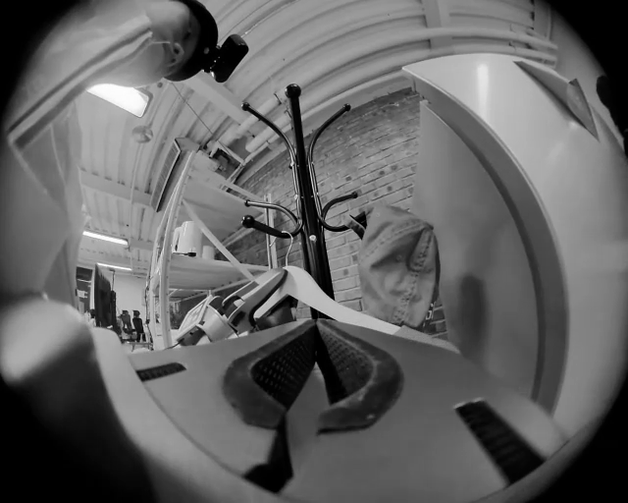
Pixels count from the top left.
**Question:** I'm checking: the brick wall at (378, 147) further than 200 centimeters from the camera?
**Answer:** No.

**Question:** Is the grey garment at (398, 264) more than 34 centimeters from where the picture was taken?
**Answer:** No.

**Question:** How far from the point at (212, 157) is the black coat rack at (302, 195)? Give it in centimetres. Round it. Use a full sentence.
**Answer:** The distance from the black coat rack at (302, 195) to the point at (212, 157) is 150 centimeters.

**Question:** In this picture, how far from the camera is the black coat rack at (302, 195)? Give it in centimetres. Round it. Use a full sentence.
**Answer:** The distance between the lens and the black coat rack at (302, 195) is 31 centimeters.

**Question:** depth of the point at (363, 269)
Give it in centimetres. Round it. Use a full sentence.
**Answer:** The camera is separated from the point at (363, 269) by 20 centimeters.

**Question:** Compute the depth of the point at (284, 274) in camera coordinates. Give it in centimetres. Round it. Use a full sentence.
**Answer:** The point at (284, 274) appears at a camera distance of 23 centimeters.

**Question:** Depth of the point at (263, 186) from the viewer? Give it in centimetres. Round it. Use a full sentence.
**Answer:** From where the picture was taken, the point at (263, 186) is about 127 centimeters away.

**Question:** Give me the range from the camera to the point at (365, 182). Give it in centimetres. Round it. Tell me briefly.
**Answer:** The point at (365, 182) sits 78 centimeters from the camera.

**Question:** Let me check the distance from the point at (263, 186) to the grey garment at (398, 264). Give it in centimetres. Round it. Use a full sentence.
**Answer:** The distance of the point at (263, 186) from the grey garment at (398, 264) is about 139 centimeters.

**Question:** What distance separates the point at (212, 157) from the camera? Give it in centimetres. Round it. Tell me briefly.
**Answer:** The depth at the point at (212, 157) is 113 centimeters.

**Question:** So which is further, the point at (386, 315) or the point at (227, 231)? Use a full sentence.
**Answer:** Of the point at (386, 315) and the point at (227, 231), the one sitting further away is the point at (227, 231).

